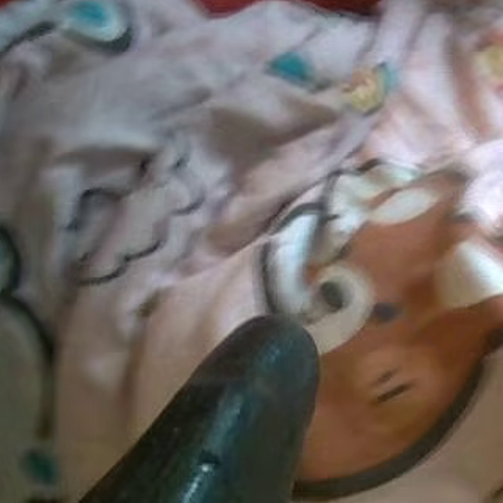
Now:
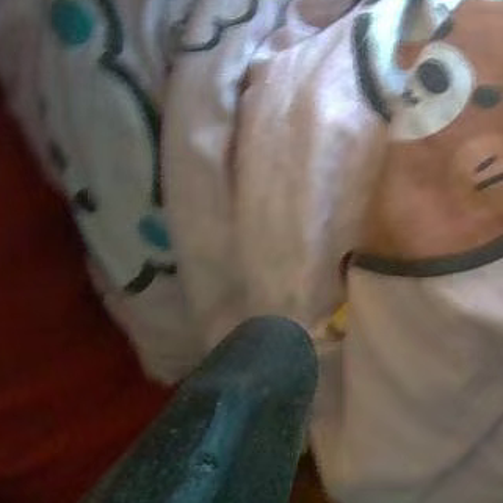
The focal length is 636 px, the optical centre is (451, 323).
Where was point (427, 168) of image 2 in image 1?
[326, 385]
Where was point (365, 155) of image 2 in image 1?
hidden
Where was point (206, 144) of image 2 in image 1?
[100, 372]
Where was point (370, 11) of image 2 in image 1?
[275, 239]
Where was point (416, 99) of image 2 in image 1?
[315, 318]
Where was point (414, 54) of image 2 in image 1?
[315, 275]
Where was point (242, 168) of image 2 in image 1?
[137, 394]
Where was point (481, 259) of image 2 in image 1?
[384, 476]
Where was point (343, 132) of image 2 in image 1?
hidden
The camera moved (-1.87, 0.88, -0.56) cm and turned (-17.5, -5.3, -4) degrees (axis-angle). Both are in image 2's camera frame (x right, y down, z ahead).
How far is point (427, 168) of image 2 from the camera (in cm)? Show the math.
Match in image 1: (326, 385)
Lens distortion: small
With the camera's turn undone = (326, 385) rotated by (17.5, 5.3, 4) degrees = (388, 182)
Shift in x = 388 - 427 = -39 px
Pixels from centre = 388 - 451 = -63 px
Depth = (focal length × move right - pixels from centre × move ahead) / shift = (636 × (-1.87) - (-63) × (-0.56)) / (-39) = (-1189.32 - 35.28) / (-39) = -1224.6 / (-39) = 31.4 cm
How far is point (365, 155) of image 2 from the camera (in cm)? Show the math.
Match in image 1: hidden, so can't triangulate
Depth ≈ 34.8 cm
